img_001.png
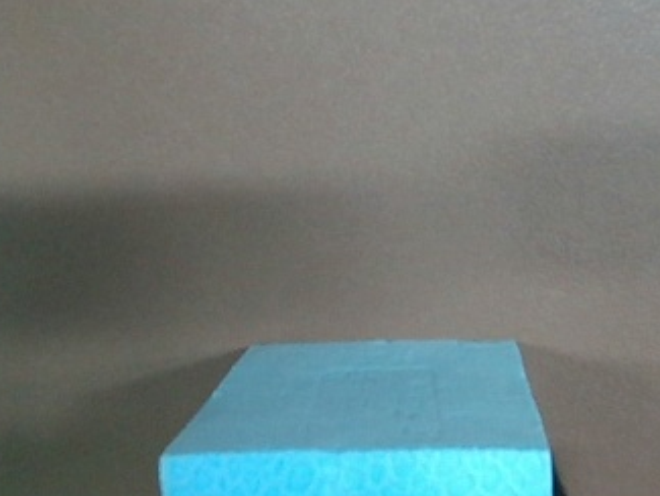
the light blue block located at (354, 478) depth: 12.2 cm
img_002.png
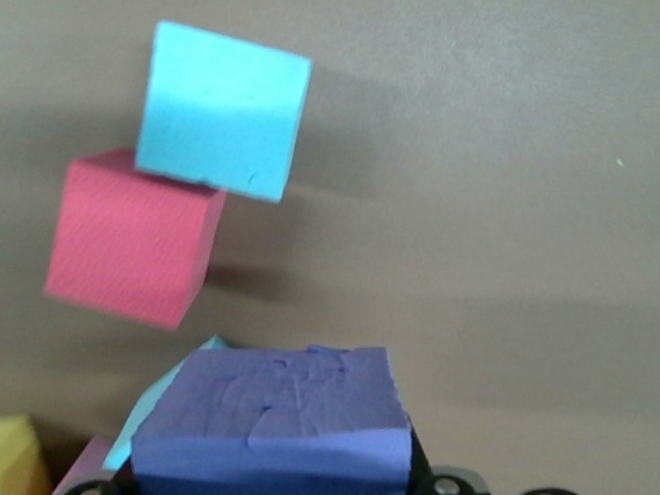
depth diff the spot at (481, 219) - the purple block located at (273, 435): 16.4 cm
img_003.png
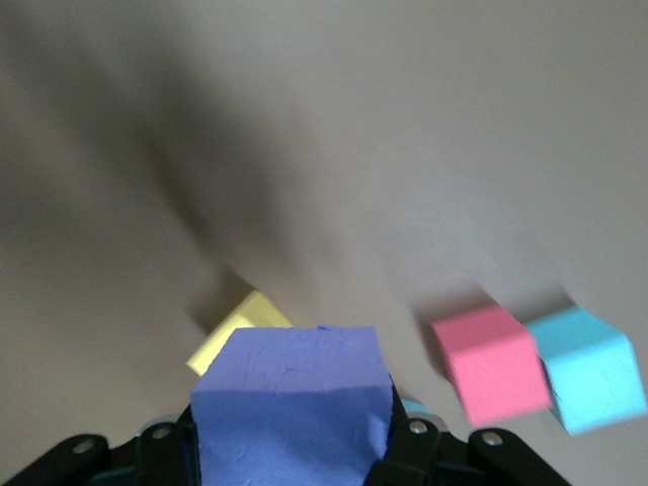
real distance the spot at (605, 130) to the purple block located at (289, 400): 32.6 cm
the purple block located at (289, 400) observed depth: 11.6 cm
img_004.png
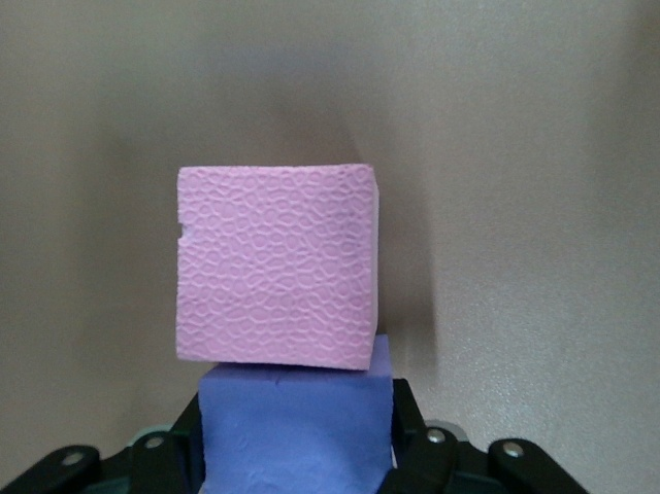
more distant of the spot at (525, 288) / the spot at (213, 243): the spot at (525, 288)
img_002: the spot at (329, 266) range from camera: 28.9 cm
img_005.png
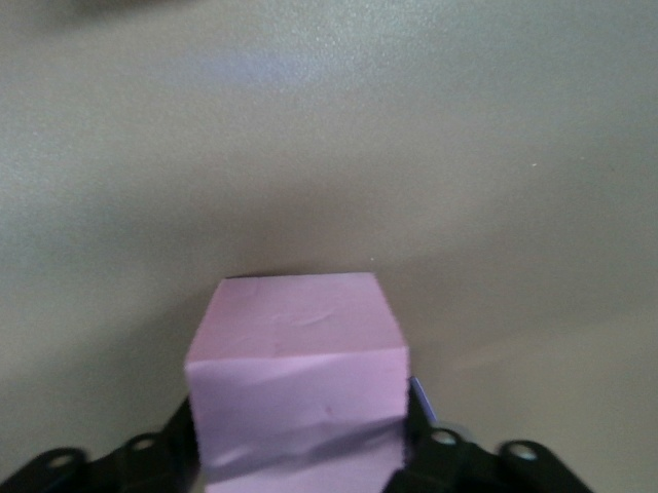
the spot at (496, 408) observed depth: 19.7 cm
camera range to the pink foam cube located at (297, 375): 10.9 cm
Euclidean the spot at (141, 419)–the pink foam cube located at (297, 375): 11.1 cm
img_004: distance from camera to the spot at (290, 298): 11.9 cm
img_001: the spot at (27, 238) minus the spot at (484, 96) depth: 2.5 cm
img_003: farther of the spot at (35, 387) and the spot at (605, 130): the spot at (35, 387)
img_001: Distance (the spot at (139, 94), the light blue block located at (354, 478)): 9.7 cm
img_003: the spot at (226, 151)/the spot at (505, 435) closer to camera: the spot at (505, 435)
